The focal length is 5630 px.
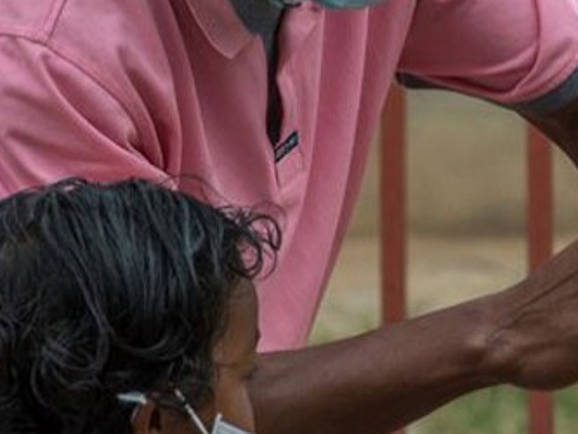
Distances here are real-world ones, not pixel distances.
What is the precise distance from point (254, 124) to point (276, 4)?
0.50 feet

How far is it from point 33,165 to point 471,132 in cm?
1267

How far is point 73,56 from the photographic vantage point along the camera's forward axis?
5.56 meters

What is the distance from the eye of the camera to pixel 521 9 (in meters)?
6.76

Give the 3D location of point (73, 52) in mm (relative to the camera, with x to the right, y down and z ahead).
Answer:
(-212, -162, 5564)

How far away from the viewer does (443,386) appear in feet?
19.2

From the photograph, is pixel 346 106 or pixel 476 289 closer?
pixel 346 106

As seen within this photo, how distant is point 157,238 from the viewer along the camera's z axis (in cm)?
524

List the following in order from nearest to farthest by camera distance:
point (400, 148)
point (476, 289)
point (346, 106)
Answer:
point (346, 106) → point (400, 148) → point (476, 289)

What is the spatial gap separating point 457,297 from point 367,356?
10519mm

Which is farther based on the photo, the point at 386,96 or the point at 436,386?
the point at 386,96

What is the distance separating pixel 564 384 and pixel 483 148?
40.3 feet

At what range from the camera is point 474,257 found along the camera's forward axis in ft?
57.8

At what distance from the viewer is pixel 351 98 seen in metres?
6.43

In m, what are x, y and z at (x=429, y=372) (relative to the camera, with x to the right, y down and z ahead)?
(0.15, 0.16, 5.83)

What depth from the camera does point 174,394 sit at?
5.23 meters

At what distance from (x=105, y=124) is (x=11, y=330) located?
50cm

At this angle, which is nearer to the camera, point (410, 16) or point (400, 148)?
point (410, 16)

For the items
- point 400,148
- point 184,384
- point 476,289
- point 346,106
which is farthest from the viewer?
point 476,289

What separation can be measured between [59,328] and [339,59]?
1301 mm

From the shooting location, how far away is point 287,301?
249 inches

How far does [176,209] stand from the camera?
530 centimetres

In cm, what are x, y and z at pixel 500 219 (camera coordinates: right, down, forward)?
(68, 1, 1819)
